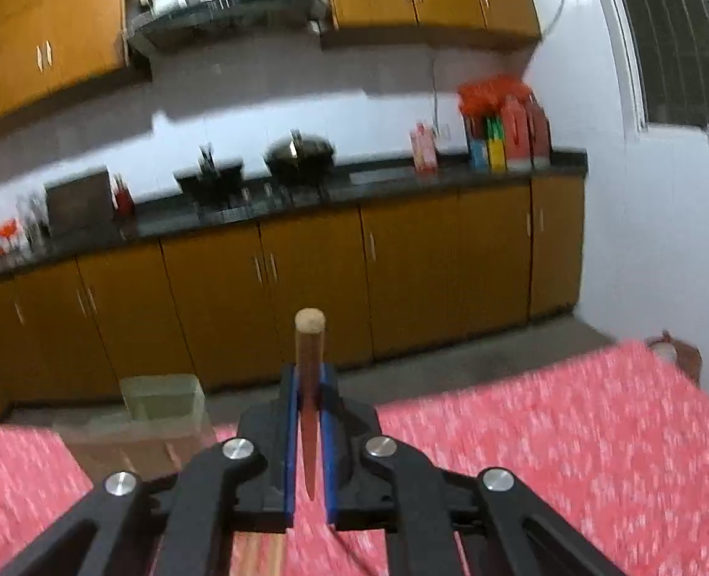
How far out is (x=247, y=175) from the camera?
1.795 meters

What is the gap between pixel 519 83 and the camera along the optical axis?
1731 millimetres

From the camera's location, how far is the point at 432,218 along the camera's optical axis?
1.478m

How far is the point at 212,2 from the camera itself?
1117 millimetres

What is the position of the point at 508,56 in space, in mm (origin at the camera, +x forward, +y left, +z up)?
(1845, -974, 1368)

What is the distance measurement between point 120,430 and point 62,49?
179.5 centimetres

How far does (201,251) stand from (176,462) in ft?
3.843

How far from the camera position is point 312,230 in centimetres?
138.7

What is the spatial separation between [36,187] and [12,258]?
50.5 cm

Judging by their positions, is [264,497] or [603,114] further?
[603,114]

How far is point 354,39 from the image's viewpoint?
1.556m

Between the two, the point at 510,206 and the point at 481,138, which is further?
the point at 481,138

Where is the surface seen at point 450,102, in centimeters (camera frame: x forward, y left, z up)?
(189.7, -56.1, 102.3)

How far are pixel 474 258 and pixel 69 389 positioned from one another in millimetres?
1945

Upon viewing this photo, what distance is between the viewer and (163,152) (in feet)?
5.441

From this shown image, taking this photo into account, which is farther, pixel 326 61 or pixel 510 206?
pixel 326 61

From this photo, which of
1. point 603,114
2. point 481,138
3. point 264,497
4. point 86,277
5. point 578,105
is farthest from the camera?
point 481,138

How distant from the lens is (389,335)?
1.615 meters

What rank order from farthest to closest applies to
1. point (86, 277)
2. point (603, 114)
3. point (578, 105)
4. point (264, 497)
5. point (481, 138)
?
point (481, 138) > point (578, 105) > point (603, 114) > point (86, 277) > point (264, 497)

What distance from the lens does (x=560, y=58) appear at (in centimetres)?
146.7

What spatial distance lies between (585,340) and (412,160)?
1.295 metres

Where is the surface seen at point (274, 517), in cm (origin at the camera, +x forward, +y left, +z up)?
(6.2, 1.4, -4.4)

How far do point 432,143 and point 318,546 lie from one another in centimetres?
190.2
